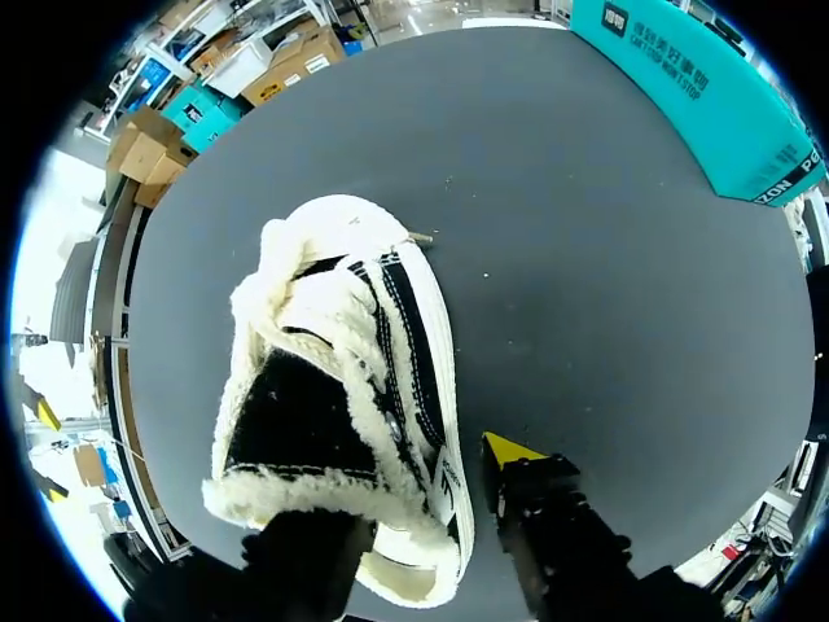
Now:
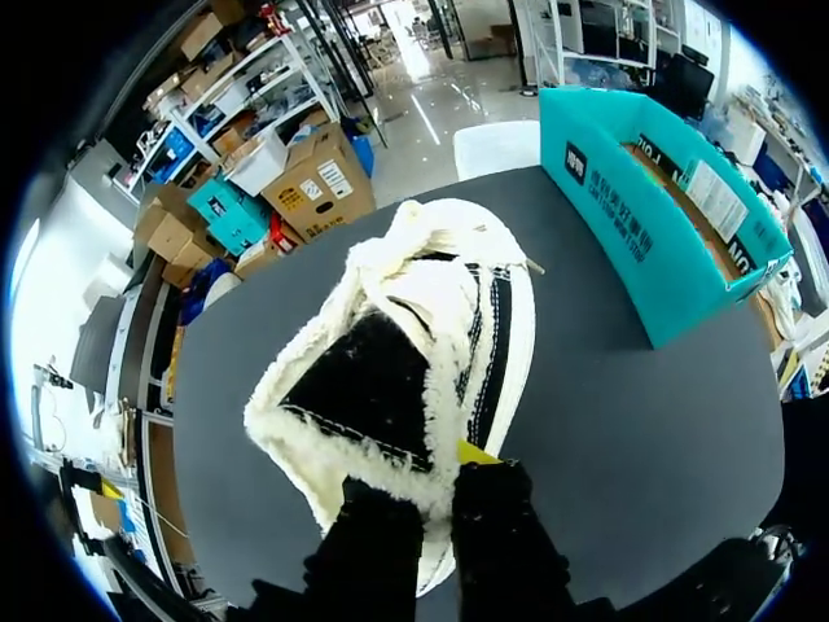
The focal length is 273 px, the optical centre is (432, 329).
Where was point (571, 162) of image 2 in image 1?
[610, 18]
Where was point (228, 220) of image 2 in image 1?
[205, 125]
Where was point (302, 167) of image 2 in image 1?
[288, 64]
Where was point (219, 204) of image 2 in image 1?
[195, 110]
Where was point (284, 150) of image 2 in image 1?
[269, 53]
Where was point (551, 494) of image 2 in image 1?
[641, 340]
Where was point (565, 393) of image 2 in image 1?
[639, 203]
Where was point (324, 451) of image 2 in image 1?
moved
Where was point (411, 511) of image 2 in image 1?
on the gripper
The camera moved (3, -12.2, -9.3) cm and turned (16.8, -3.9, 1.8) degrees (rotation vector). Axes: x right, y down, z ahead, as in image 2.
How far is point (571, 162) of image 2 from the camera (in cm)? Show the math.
Match in image 1: (610, 18)
Lens distortion: too large to triangulate
Depth by eye ≈ 27.4 cm
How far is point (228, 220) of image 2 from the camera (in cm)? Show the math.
Match in image 1: (205, 125)
Lens distortion: too large to triangulate
Depth by eye ≈ 110.8 cm
